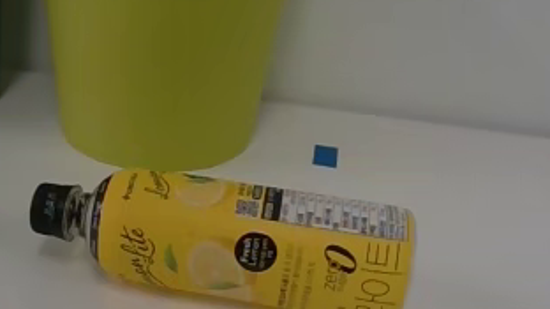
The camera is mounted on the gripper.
Measure longest side of the yellow bottle. Roughly is fine. Don't use digits.
Answer: Twenty centimetres.
Before I do anything, I need to know how wide the yellow bottle is. Roughly is fine. Don't use digits.
Answer: Six centimetres.
